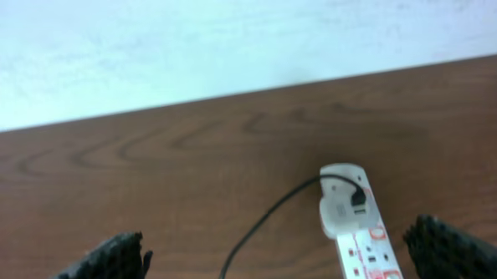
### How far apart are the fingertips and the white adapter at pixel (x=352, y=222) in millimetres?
Around 258 millimetres.

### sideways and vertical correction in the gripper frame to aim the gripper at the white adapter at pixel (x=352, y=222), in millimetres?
Right 104 millimetres / down 144 millimetres.

